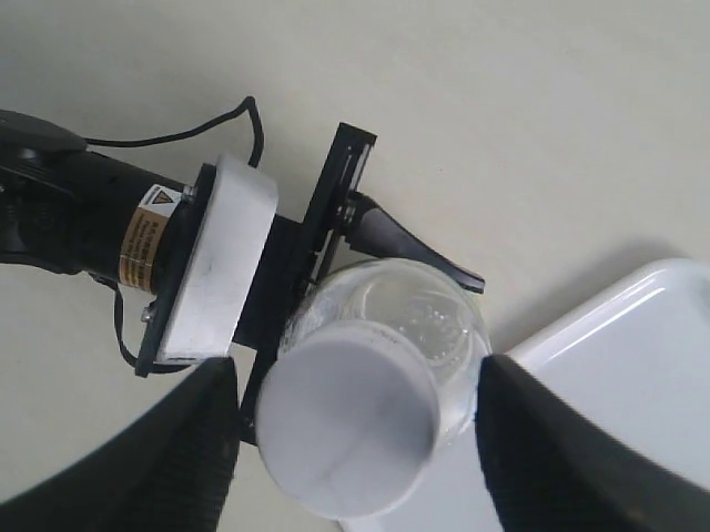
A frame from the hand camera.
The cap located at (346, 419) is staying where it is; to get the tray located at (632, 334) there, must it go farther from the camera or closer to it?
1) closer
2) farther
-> 1
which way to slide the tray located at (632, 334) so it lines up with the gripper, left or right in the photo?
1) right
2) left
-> 2
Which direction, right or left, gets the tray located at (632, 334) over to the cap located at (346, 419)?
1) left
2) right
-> 1
